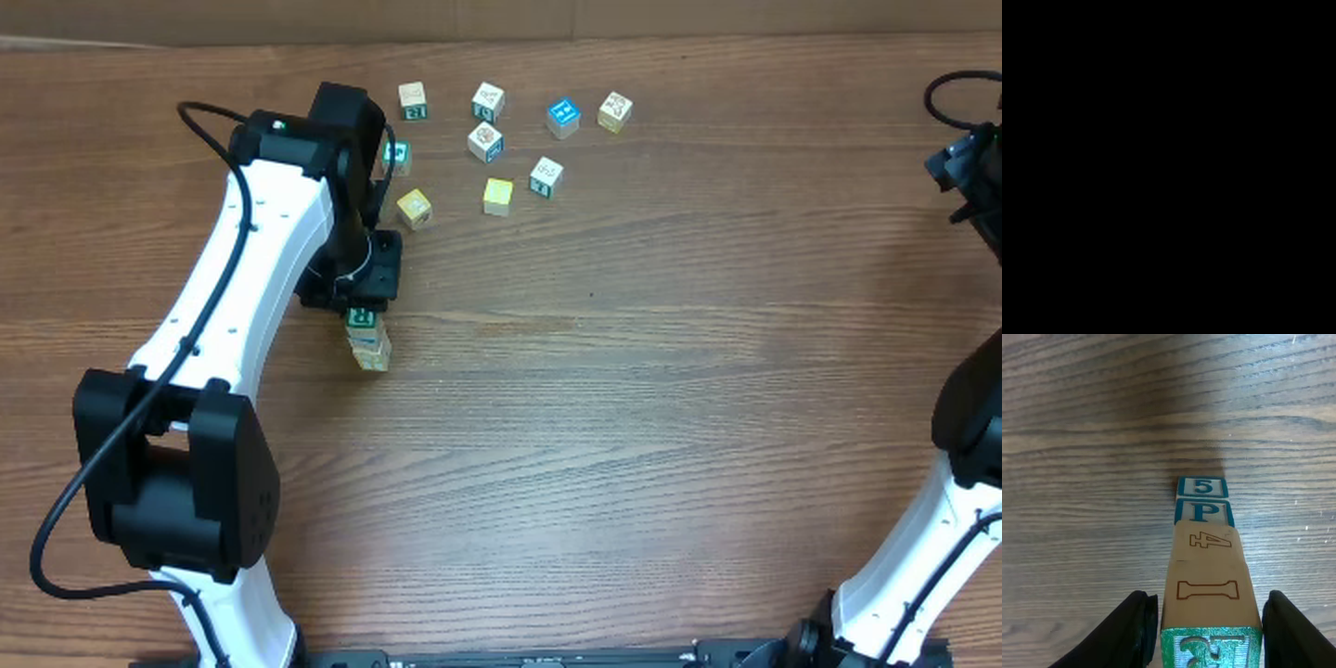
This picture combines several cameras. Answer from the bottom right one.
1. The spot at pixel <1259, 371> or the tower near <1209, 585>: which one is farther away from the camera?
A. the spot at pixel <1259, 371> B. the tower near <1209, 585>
A
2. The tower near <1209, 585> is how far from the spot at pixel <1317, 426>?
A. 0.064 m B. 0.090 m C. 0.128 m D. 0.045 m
C
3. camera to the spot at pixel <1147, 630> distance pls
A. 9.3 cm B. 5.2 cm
A
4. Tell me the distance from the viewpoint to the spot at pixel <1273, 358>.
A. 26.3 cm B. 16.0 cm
B
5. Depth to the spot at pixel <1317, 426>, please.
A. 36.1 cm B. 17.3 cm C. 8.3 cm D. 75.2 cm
B
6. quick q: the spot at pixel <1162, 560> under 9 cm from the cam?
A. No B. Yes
A
